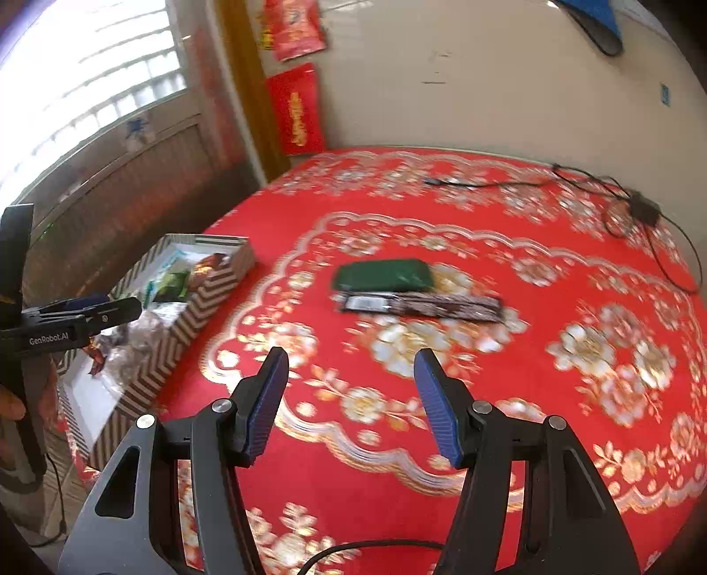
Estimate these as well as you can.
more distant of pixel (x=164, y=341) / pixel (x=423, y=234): pixel (x=423, y=234)
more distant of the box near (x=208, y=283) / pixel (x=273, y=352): the box near (x=208, y=283)
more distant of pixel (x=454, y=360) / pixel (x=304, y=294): pixel (x=304, y=294)
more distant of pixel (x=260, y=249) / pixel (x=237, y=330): pixel (x=260, y=249)
